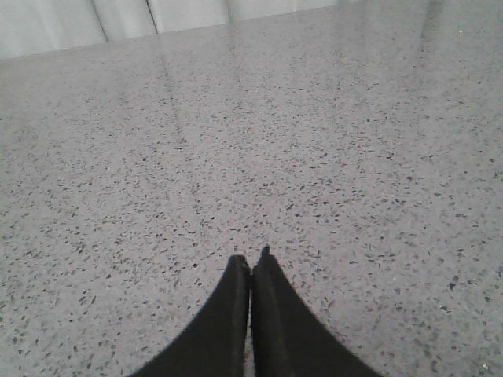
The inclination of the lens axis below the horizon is 37°.
